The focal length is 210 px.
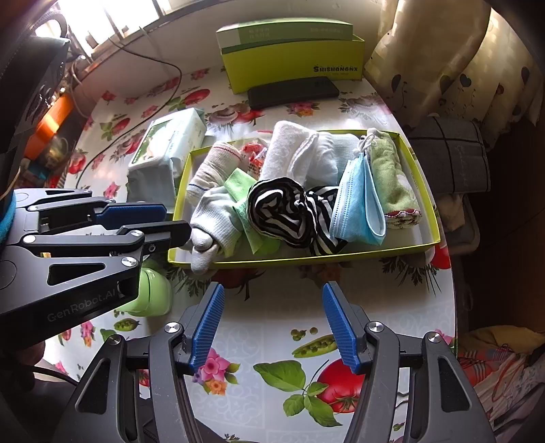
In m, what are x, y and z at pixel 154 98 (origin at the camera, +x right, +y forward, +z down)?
(-0.333, 0.437, -0.378)

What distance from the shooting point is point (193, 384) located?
0.177 m

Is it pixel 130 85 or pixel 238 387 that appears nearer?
pixel 238 387

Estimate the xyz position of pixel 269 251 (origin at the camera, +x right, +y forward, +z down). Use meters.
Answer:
(-0.002, 0.207, 0.020)

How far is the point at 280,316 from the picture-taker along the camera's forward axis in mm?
196

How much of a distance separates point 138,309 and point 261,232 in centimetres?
14.6

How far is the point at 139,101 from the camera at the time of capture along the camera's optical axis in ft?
1.489

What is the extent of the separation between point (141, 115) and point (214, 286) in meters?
0.550

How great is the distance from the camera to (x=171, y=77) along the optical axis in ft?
1.433

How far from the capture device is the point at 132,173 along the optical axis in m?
0.226

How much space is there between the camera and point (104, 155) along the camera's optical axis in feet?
1.230

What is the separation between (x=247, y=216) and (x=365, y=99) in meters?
0.320

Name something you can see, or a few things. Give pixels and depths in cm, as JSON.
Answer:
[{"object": "shallow yellow-green box", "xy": [426, 191], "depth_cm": 18.3}, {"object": "blue face mask", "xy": [358, 211], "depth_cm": 17.1}, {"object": "green cloth", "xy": [392, 174], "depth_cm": 18.2}, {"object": "black-and-white striped cloth", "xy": [283, 211], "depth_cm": 18.2}, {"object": "white sock", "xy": [211, 235], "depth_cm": 18.4}]

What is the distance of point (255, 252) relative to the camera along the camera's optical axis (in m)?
0.197

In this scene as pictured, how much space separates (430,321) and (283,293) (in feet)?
0.552

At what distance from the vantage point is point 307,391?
161mm

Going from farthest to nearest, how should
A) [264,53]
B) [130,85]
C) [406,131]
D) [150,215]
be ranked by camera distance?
1. [130,85]
2. [406,131]
3. [264,53]
4. [150,215]

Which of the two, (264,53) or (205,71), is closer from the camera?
(264,53)
